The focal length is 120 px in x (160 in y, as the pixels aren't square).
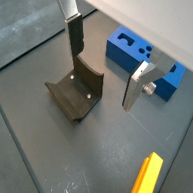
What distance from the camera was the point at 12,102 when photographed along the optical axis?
0.336 m

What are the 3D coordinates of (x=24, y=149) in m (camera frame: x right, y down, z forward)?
(-0.167, 0.096, 0.279)

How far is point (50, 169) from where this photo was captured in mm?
261

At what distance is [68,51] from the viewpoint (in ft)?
1.414

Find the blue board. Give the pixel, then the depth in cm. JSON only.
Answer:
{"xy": [139, 56], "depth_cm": 34.8}

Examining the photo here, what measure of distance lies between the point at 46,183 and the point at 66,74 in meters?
0.237

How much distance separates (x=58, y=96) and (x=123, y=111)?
6.98 inches

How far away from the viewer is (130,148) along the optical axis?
11.13 inches

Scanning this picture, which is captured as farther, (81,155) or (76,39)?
(81,155)

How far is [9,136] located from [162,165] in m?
0.361

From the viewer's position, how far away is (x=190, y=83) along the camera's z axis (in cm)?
37.0

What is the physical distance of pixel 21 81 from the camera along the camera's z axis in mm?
371

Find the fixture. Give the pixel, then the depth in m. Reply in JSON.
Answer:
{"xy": [75, 94], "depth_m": 0.340}

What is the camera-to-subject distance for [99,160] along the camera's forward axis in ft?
0.887

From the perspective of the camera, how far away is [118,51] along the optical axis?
374 mm

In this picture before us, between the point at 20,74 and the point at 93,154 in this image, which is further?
the point at 20,74

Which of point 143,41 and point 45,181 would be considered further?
point 143,41

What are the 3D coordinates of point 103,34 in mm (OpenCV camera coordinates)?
(38, -187, 475)

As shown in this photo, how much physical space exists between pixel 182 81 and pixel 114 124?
25.9 centimetres
